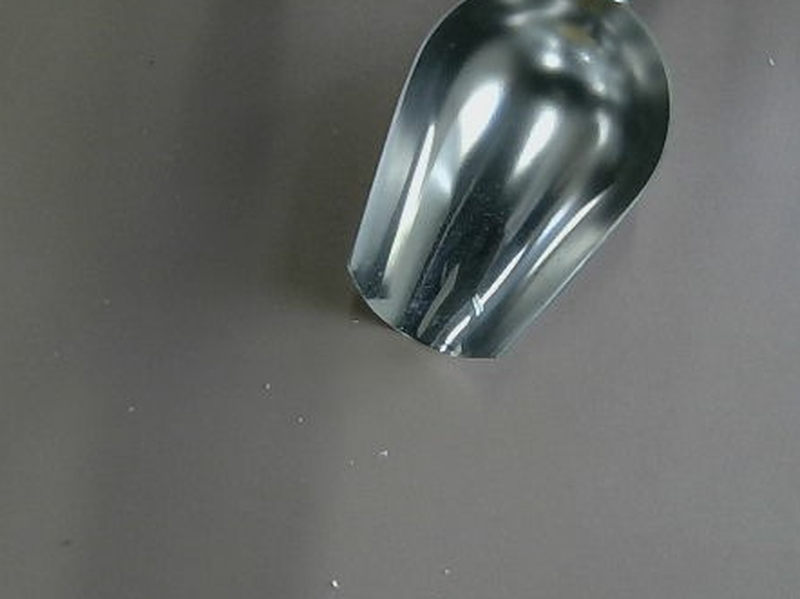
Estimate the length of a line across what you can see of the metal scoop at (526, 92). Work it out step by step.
Physical span ≈ 9.5 cm
Edges: (417, 56), (665, 139)
Span in pixels = √((665 − 417)² + (139 − 56)²) = 262 px
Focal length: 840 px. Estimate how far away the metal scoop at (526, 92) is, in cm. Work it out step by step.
Depth = focal length × physical span / span in pixels = 840 × 9.5 / 262 = 30.5 cm
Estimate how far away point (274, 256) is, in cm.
33.7
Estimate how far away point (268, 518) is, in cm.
33.5
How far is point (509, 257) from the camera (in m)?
0.321
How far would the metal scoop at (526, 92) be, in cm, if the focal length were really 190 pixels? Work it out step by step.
Depth = focal length × physical span / span in pixels = 190 × 9.5 / 262 = 6.9 cm
